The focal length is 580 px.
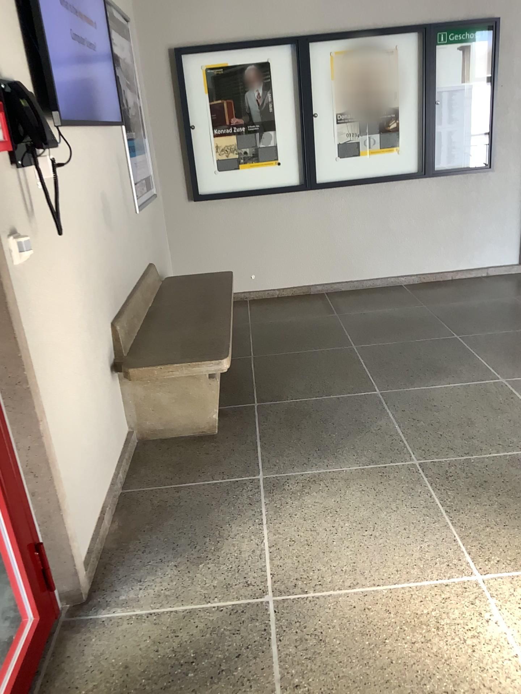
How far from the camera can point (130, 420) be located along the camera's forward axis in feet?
9.43

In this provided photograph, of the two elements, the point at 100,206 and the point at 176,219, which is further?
the point at 176,219

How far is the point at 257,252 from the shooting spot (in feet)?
16.2

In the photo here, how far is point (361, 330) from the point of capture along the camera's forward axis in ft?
13.3

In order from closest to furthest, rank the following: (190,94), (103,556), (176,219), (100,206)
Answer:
(103,556)
(100,206)
(190,94)
(176,219)

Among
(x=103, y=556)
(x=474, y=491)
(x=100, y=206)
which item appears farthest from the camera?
(x=100, y=206)

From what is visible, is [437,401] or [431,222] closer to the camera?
[437,401]

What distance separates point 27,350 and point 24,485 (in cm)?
40

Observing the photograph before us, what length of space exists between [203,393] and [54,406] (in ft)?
3.27

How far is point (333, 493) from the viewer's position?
2.37m

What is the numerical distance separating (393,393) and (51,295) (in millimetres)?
1892

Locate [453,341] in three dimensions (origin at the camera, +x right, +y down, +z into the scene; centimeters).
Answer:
(123, -2, 373)

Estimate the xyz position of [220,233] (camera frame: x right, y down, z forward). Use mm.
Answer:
(-351, -940, 4867)

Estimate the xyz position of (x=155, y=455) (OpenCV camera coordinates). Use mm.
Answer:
(-508, 525, 2752)

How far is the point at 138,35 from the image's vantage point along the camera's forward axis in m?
4.30

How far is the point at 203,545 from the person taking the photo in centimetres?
214

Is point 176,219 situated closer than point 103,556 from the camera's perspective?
No

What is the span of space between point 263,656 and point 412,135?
13.5 feet

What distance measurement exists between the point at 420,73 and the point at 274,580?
13.2 feet

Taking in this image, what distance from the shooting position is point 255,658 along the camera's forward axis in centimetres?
166

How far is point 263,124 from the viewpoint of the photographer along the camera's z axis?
457 centimetres

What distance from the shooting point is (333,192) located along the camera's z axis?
4816 millimetres

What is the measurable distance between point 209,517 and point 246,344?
1.81 metres
